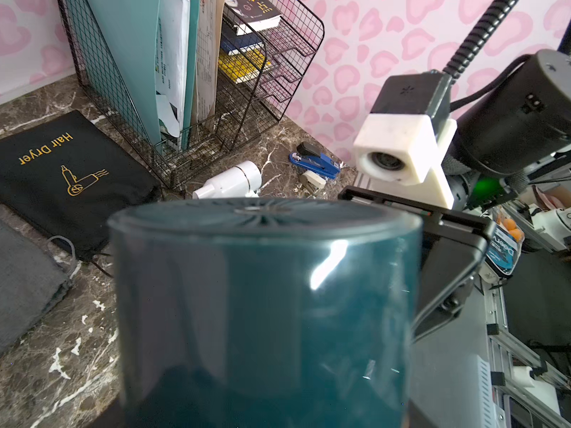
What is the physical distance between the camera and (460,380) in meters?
0.619

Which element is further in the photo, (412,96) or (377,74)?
(377,74)

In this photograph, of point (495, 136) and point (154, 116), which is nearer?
point (495, 136)

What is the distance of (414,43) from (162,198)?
661 mm

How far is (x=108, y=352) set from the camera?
328mm

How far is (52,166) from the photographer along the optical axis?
0.379 meters

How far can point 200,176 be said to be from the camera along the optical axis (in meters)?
0.525

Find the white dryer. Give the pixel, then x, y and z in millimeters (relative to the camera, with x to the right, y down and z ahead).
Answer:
(233, 182), at (-108, -61, 479)

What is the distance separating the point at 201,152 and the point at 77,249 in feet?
1.009

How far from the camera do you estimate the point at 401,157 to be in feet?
0.404

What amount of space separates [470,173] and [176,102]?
41.7cm

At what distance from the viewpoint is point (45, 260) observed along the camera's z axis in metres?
0.322

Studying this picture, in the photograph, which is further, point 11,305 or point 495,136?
point 11,305

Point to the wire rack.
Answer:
(259, 74)

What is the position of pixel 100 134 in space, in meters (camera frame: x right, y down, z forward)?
(-0.369, -0.148, 0.439)

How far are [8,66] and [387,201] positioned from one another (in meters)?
0.697

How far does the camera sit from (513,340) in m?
0.742

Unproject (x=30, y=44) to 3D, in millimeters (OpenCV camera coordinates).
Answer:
(-503, -314, 416)

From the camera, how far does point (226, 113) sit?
0.641 metres
